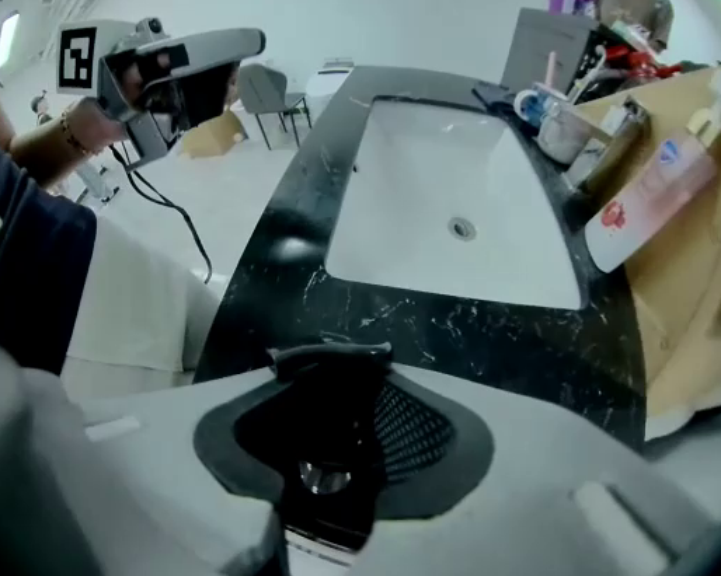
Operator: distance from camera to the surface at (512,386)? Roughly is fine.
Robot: 15 centimeters
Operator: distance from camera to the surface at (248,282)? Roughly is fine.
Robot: 20 centimeters
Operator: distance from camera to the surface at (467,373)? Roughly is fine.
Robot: 16 centimeters
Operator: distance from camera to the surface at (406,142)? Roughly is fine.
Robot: 31 centimeters
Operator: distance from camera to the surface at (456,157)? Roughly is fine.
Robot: 30 centimeters
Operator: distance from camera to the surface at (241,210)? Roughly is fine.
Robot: 147 centimeters
